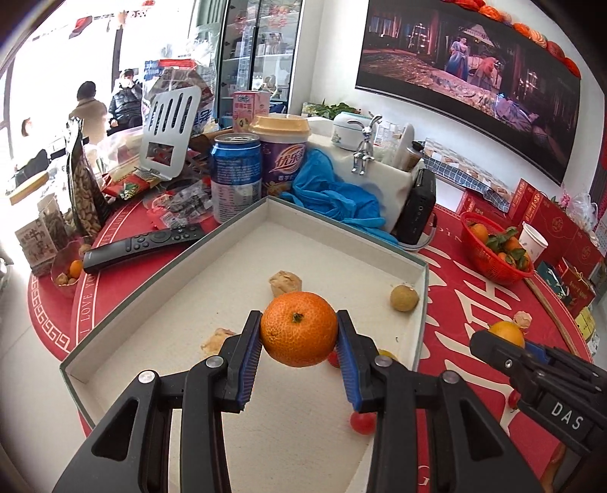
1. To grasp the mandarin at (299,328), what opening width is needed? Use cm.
3.6 cm.
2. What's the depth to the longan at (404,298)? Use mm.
201 mm.
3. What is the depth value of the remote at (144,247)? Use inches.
8.6 in.
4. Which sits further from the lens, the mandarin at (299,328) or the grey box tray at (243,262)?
The grey box tray.
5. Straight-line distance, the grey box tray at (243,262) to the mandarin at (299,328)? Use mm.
153 mm.
